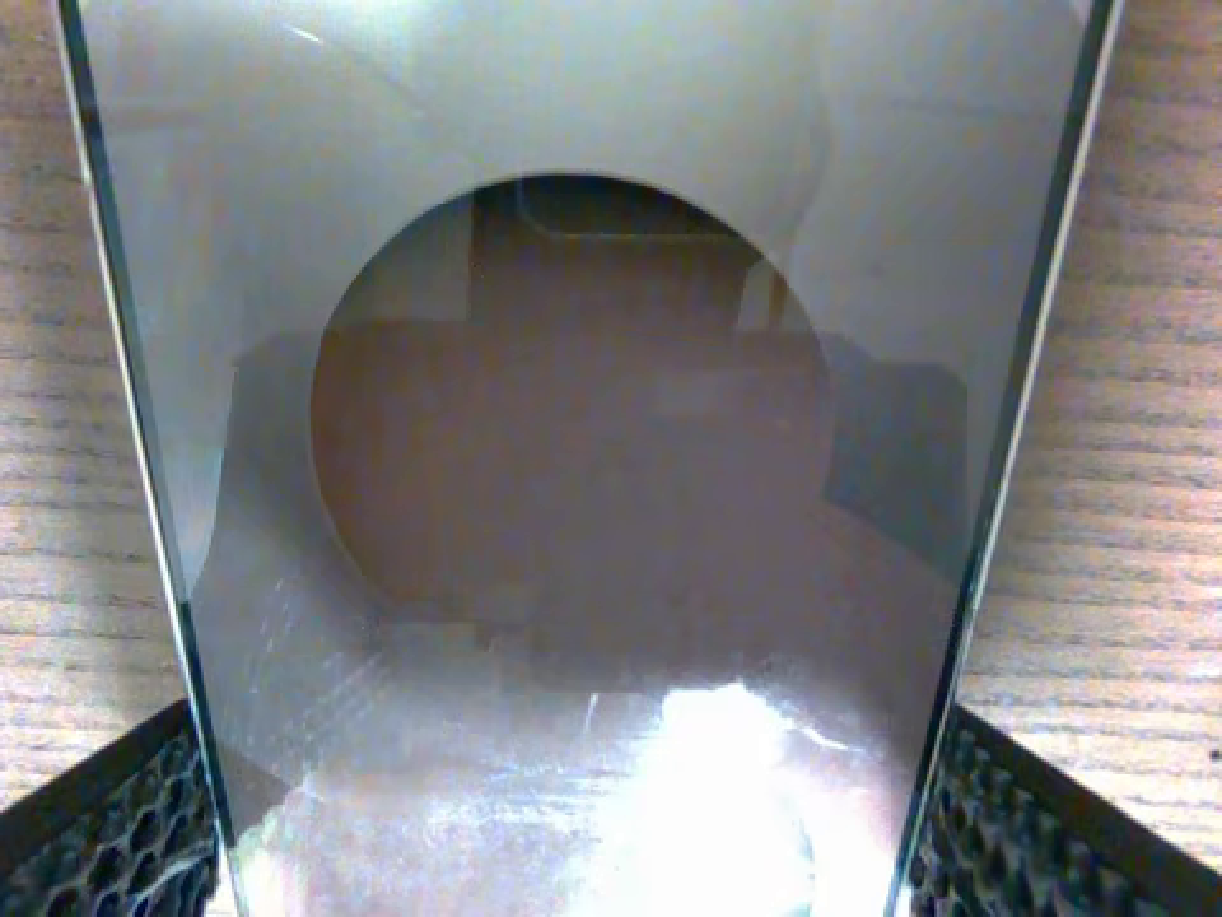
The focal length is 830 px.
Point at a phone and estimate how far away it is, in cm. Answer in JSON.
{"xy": [579, 266], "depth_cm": 7.5}
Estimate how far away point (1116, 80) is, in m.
0.071
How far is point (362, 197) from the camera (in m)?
0.073
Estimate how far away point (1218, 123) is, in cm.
7.2
